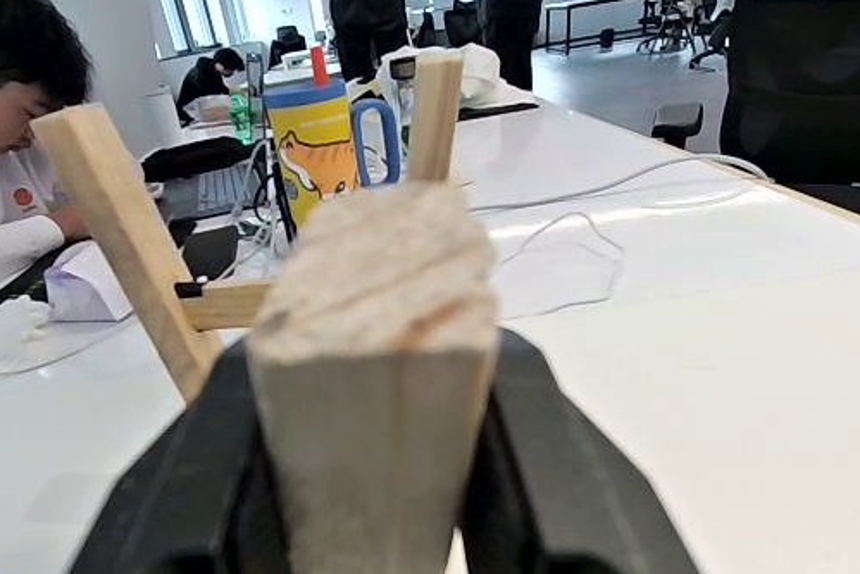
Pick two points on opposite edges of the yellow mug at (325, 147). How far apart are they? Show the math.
Real span: about 13.3 cm
Endpoints: (278, 159), (397, 130)
Apparent span = sqrt((397 - 278)^2 + (159 - 130)^2) = 122 px
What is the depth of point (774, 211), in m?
0.56
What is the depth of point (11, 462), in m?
0.40
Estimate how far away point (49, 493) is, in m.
0.36
